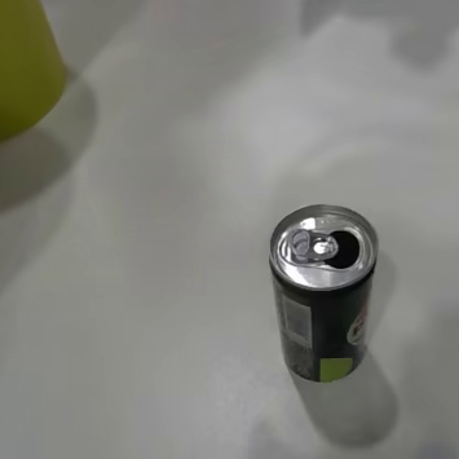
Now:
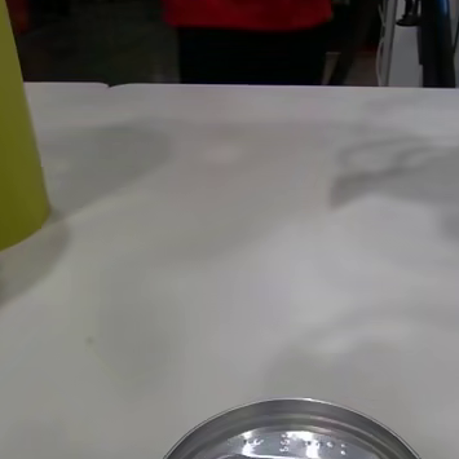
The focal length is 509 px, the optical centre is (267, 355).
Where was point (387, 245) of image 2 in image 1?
[350, 70]
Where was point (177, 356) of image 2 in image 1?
[215, 186]
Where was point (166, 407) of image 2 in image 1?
[218, 222]
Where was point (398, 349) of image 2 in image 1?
[364, 160]
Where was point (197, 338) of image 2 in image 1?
[224, 171]
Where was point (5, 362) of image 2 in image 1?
[98, 208]
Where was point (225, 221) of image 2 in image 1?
[217, 63]
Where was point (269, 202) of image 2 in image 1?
[249, 37]
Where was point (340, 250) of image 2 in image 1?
[315, 80]
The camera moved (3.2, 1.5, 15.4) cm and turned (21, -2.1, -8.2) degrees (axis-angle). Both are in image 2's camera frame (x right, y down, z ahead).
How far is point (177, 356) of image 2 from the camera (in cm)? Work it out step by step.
Same point in image 1: (215, 186)
Lens distortion: small
Corrected for the turn = (215, 186) rotated by (-21, 2.1, 8.2) degrees = (246, 374)
Disparity in x = 246 - 177 = 69 px
Pixels from centre = 246 - 267 = -21 px
Depth = (focal length × move right - pixels from centre × move ahead) / disparity = (509 × 3.2 - (-21) × 15.4) / 69 = (1628.8 - (-323.4)) / 69 = 1952.2 / 69 = 28.3 cm
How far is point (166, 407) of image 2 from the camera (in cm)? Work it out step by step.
Same point in image 1: (218, 222)
Lens distortion: small
Corrected for the turn = (218, 222) rotated by (-21, 2.1, 8.2) degrees = (244, 407)
Disparity in x = 244 - 166 = 78 px
Pixels from centre = 244 - 267 = -23 px
Depth = (focal length × move right - pixels from centre × move ahead) / disparity = (509 × 3.2 - (-23) × 15.4) / 78 = (1628.8 - (-354.2)) / 78 = 1983 / 78 = 25.4 cm
